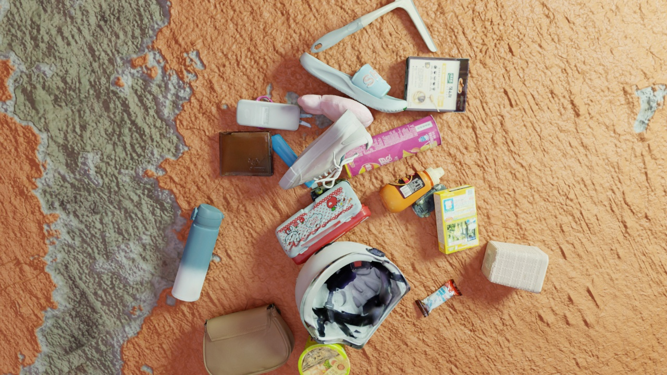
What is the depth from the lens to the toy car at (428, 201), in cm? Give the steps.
Edge pixels: (415, 214), (446, 188)
True span across the line of sight ≈ 9.0 cm
Span in the image = √((446 - 415)² + (214 - 188)²) = 40 px
Focal length ≈ 480 px
Depth = focal length · true span / span in the image = 480 · 9.0 / 40 = 108.0 cm
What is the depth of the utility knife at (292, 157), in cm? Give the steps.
Edge pixels: (272, 136), (314, 187)
True span across the line of sight ≈ 14.9 cm
Span in the image = √((314 - 272)² + (187 - 136)²) = 66 px
Depth = focal length · true span / span in the image = 480 · 14.9 / 66 = 108.4 cm
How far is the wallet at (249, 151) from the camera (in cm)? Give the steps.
Edge pixels: (219, 153), (272, 153)
True span across the line of sight ≈ 11.6 cm
Span in the image = 272 - 219 = 53 px
Depth = focal length · true span / span in the image = 480 · 11.6 / 53 = 105.1 cm
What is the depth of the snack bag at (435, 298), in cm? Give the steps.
Edge pixels: (419, 309), (457, 286)
True span across the line of sight ≈ 10.1 cm
Span in the image = √((457 - 419)² + (309 - 286)²) = 44 px
Depth = focal length · true span / span in the image = 480 · 10.1 / 44 = 110.2 cm
